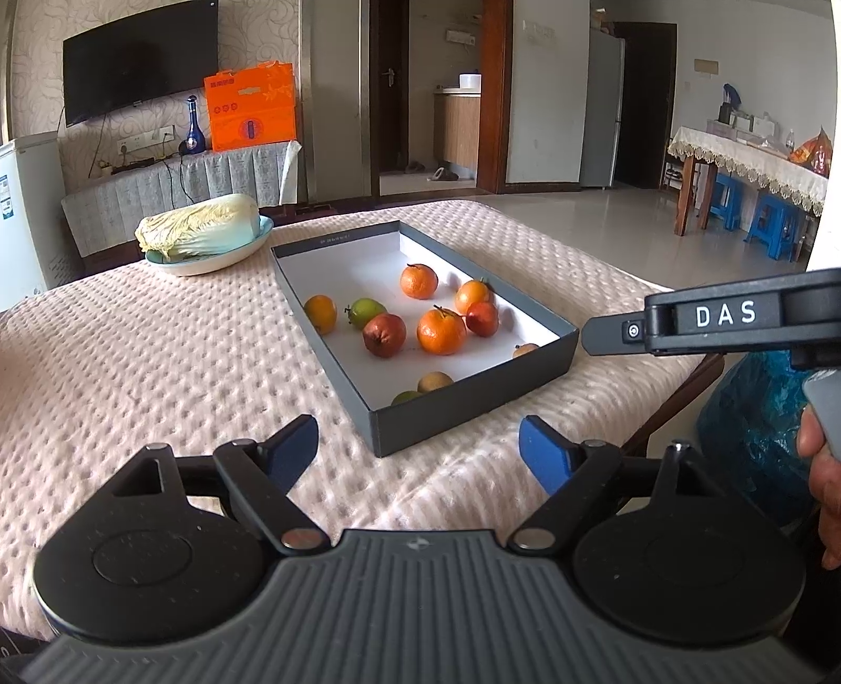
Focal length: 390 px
The camera defines the axes x forward, y left, z up. What's the position of the cabbage relative to it in metres? Answer: [0.474, 0.271, 0.144]
how far is the red apple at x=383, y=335 from the camera along each axis (x forward, y left, z up)? give three numbers in metres. Answer: [0.306, 0.027, -0.005]
